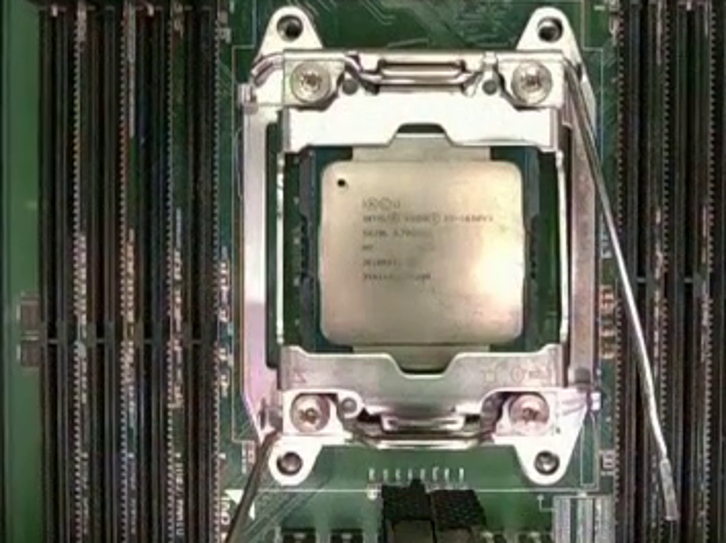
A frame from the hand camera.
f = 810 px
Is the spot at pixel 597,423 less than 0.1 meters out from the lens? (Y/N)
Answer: N.
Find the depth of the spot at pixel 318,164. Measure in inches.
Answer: 6.7 inches.
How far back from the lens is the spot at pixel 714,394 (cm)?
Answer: 17.6 centimeters.
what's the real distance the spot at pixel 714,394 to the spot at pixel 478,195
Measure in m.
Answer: 0.068 meters.
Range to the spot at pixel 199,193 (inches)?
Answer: 6.9 inches.
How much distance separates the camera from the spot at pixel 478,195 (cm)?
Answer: 16.7 centimeters.
